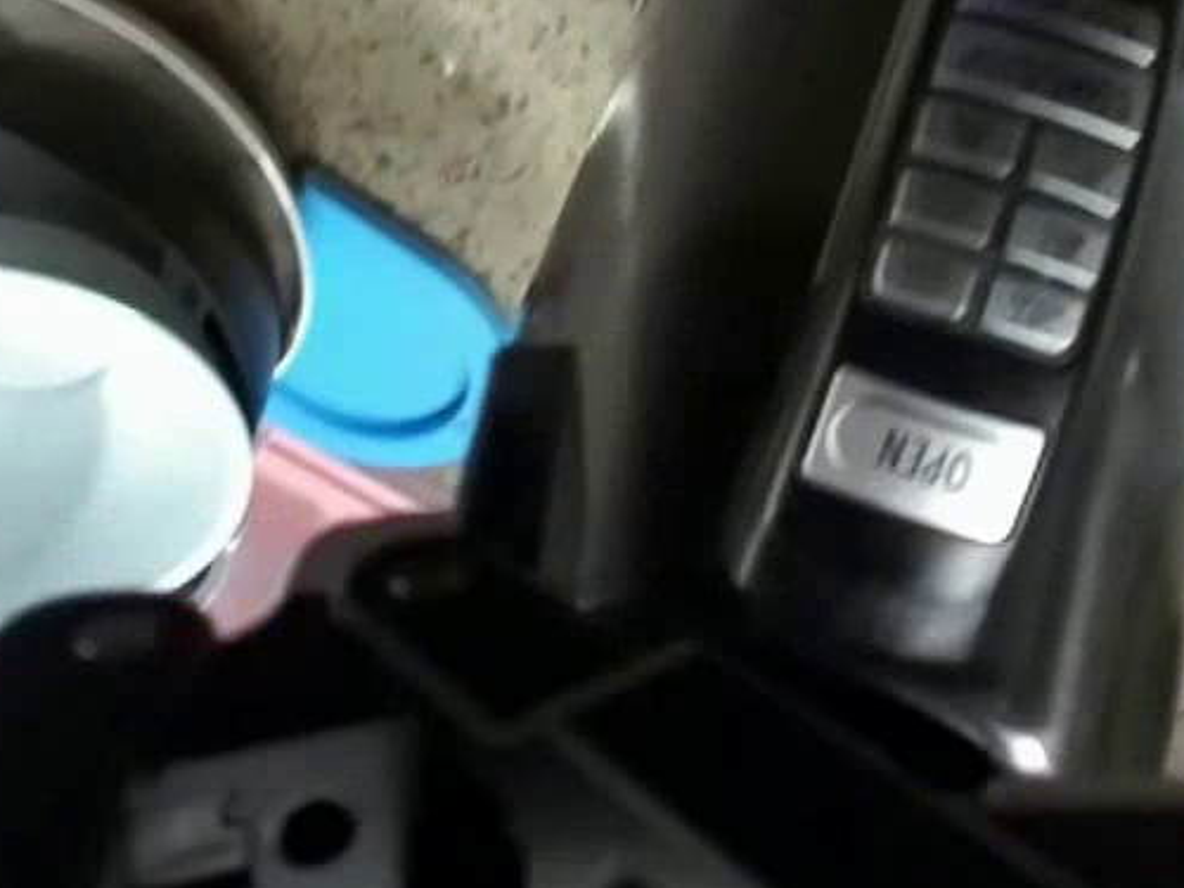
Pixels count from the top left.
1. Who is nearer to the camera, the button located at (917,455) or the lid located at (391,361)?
The button sits closer.
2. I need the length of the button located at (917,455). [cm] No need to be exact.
That's around 3cm.
